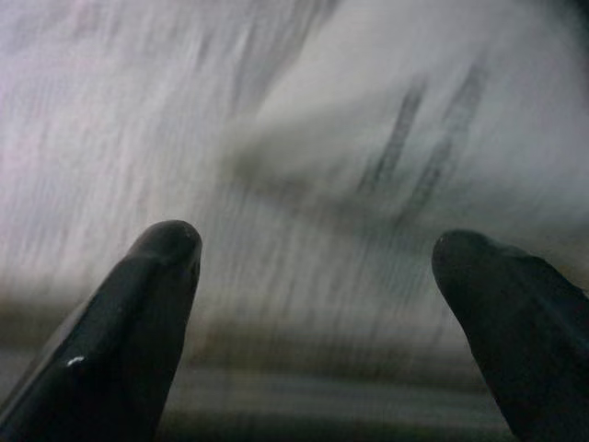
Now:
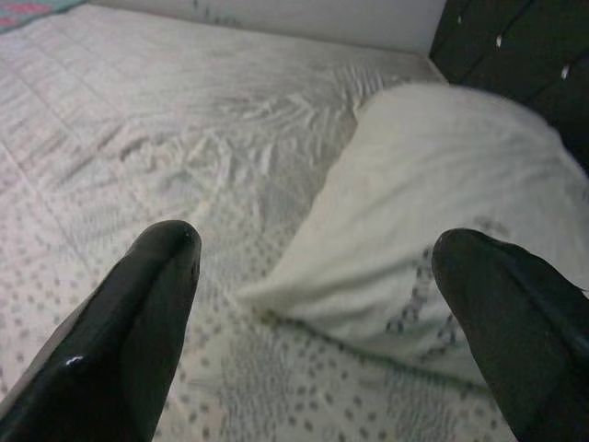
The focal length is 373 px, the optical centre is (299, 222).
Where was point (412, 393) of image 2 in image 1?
[387, 257]
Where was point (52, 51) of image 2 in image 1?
out of view
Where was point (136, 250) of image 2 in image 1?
on the gripper
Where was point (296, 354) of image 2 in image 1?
[265, 219]
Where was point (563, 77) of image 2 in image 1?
out of view
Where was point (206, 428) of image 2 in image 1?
hidden
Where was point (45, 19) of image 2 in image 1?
out of view
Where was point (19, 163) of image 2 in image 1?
out of view
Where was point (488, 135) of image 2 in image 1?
out of view
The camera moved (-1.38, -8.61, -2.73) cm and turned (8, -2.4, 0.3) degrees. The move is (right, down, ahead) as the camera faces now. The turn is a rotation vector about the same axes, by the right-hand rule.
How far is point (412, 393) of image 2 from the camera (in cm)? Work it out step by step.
Match in image 1: (387, 257)
Lens distortion: small
With the camera's turn undone = (387, 257) rotated by (-8, 2.4, -0.3) degrees = (406, 311)
Parallax in y = 311 - 393 = -82 px
Pixels from centre = 311 - 222 = 89 px
Depth = (focal length · move down - pixels from centre · move ahead) / parallax = (373 · (-8.61) - 89 · (-2.73)) / (-82) = (-3211.53 - (-242.97)) / (-82) = -2968.56 / (-82) = 36.2 cm
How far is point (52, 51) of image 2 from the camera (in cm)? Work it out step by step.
Match in image 1: out of view, so can't triangulate
Estimated depth ≈ 88.6 cm
